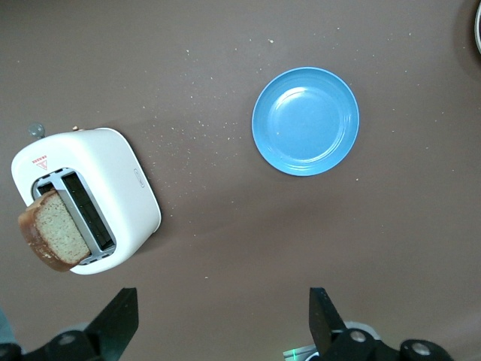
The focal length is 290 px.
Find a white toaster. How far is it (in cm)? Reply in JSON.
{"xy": [121, 177], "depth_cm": 48.2}
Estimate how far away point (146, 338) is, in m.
0.674
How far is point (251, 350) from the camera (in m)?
0.678
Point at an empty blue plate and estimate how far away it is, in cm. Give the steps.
Location: (306, 121)
Edges: (305, 67), (305, 176)
Apparent span = 176 - 67 = 109 px
Real span ≈ 19.8 cm
Distance from the camera = focal length * real span / apparent span = 290 * 19.8 / 109 = 52.7 cm
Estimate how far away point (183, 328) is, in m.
0.667
